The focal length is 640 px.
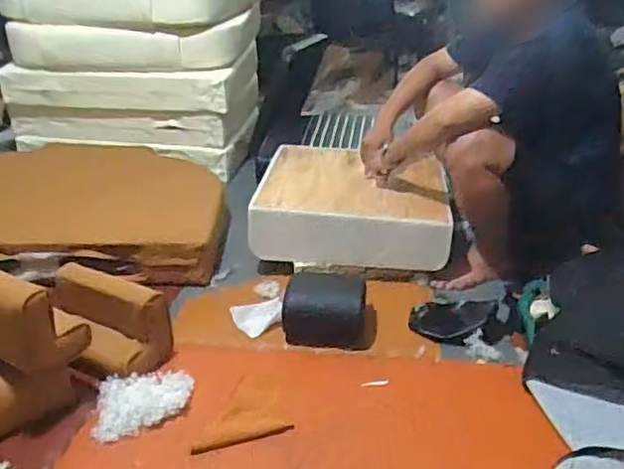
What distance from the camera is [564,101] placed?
1534 millimetres

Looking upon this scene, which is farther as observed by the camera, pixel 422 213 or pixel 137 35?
pixel 137 35

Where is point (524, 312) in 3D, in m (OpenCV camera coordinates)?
(0.500, 0.184, 1.520)

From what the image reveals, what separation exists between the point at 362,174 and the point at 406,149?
208 mm

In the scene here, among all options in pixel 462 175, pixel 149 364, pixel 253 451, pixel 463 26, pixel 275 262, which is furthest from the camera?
pixel 463 26

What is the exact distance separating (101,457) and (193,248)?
0.635 meters

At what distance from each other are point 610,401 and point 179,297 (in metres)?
0.996

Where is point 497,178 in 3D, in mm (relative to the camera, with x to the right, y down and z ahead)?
(447, -135, 1554)

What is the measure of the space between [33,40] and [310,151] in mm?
1096

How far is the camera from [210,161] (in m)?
2.289

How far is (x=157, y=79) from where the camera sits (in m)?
2.262

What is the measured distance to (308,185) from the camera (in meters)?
1.788

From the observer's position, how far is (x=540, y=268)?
5.355ft

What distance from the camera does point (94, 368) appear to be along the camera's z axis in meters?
1.273

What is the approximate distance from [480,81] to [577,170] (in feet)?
1.060

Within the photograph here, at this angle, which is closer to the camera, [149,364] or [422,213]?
[149,364]

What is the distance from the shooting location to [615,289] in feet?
4.625

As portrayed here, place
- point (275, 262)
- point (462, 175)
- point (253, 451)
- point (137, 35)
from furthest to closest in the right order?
1. point (137, 35)
2. point (275, 262)
3. point (462, 175)
4. point (253, 451)

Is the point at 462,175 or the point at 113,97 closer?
the point at 462,175

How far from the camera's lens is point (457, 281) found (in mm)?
1659

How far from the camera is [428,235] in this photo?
1.628 m

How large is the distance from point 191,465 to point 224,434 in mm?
84

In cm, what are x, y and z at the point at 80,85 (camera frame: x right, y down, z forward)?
(-83.4, -53.6, 232.8)
